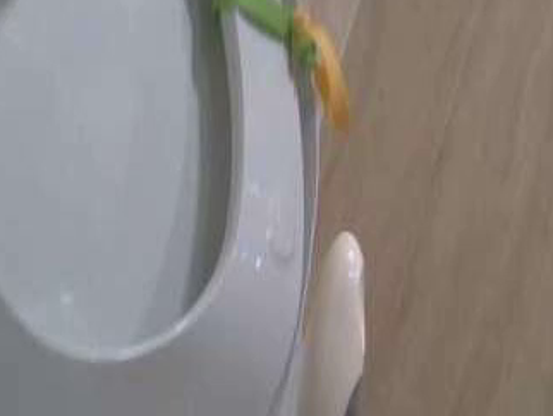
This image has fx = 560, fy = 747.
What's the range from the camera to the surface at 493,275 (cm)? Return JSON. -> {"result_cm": 70.5}
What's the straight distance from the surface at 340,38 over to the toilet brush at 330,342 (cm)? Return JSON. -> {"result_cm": 89.7}
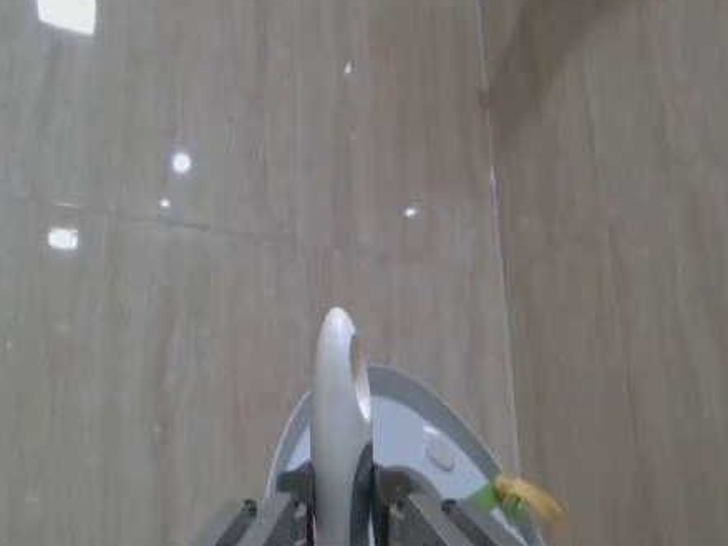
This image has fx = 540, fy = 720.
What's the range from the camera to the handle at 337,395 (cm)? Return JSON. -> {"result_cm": 19.4}
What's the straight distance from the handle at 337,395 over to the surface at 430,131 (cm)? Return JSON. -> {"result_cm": 106.9}
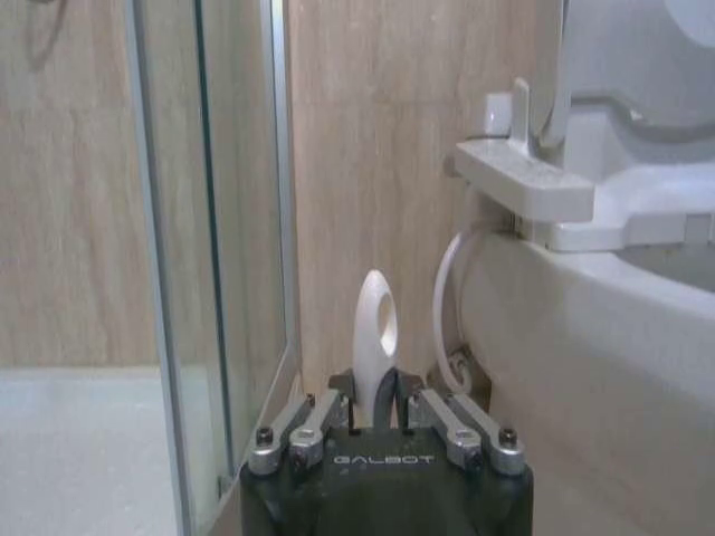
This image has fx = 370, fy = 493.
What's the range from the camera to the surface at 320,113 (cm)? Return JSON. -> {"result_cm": 80.3}
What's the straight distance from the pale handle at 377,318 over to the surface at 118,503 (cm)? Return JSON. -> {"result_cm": 64.1}
